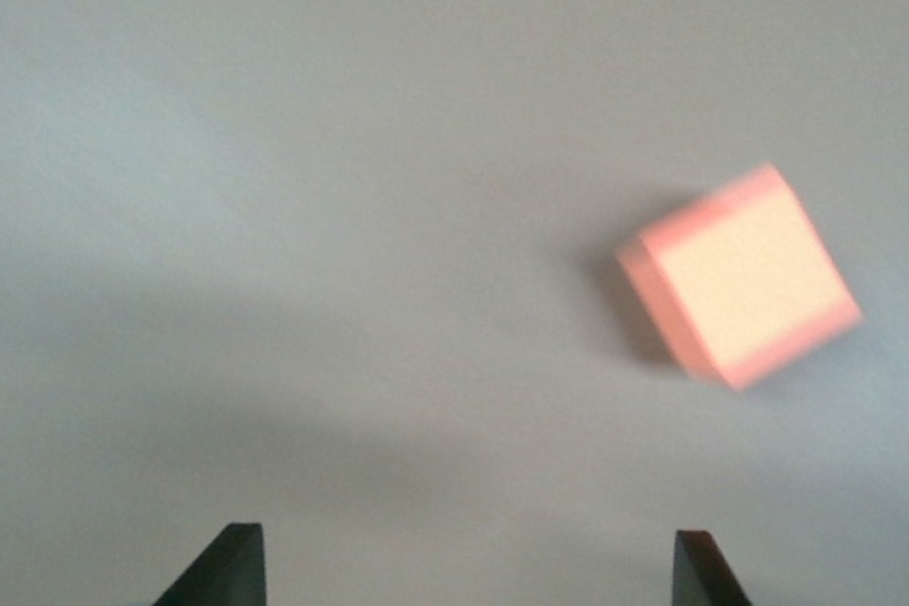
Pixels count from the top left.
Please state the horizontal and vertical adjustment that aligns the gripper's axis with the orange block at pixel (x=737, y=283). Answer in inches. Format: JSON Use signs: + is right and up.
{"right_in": 3.7, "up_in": 2.4}
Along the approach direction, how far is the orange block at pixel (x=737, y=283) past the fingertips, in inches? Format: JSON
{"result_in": 4.0}
